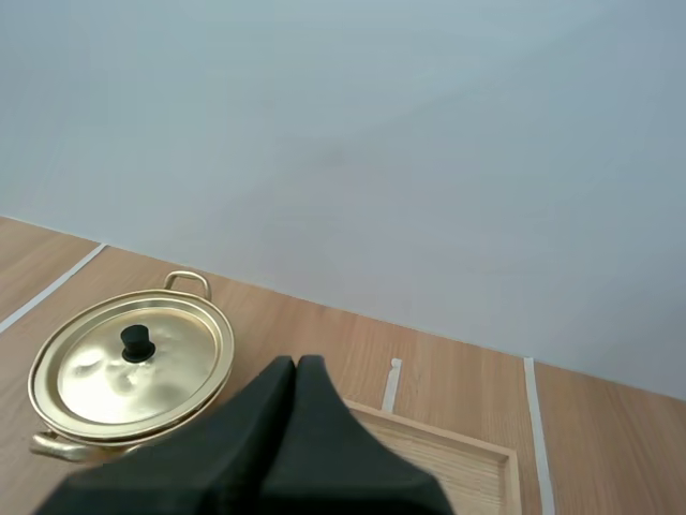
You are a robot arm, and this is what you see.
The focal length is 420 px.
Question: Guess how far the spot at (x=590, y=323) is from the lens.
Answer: Around 47.5 cm.

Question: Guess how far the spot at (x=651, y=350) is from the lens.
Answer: Around 47.5 cm.

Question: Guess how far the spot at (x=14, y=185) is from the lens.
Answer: Around 58.2 cm.

